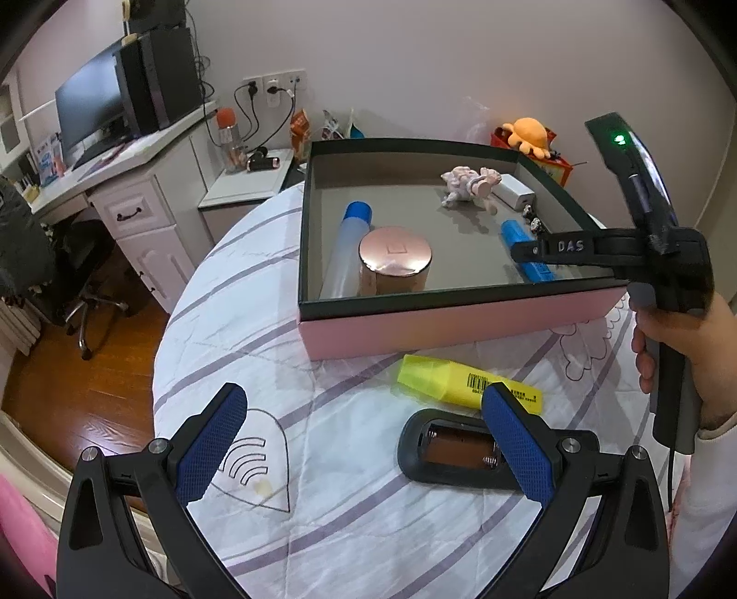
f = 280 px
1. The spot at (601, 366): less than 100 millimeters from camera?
No.
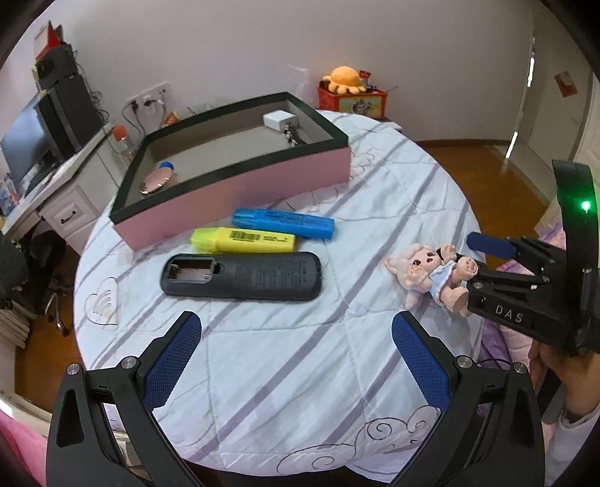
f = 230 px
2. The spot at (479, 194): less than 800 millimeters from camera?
No.
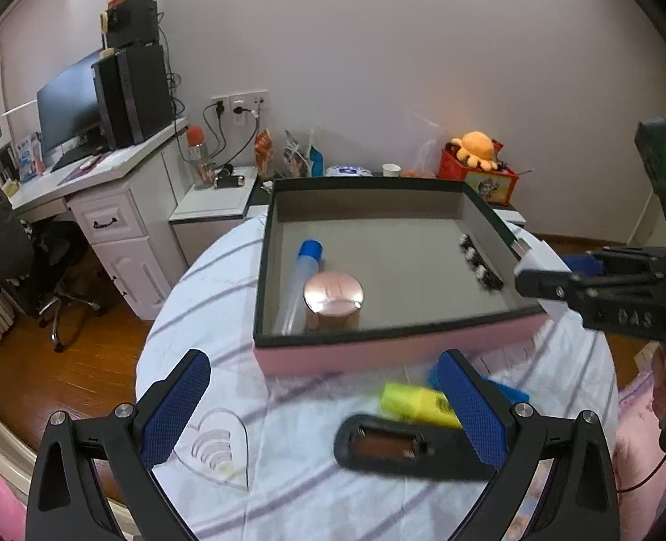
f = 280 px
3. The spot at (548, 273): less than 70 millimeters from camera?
No.
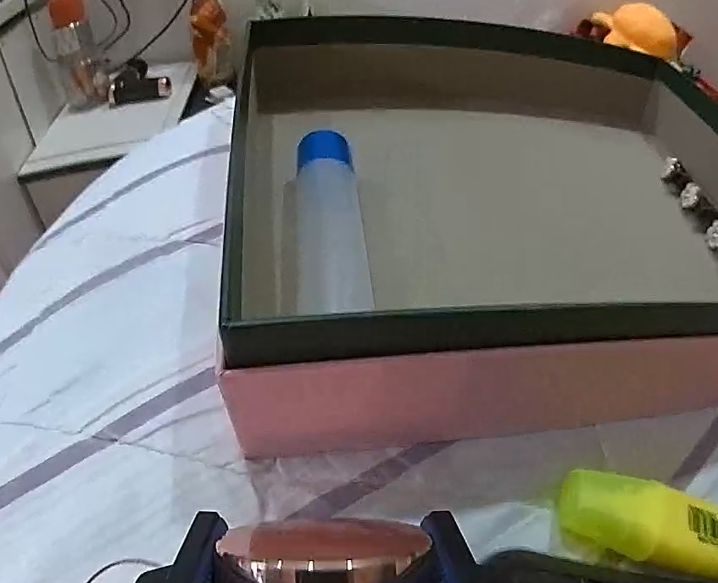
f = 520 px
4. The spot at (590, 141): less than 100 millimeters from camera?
No.
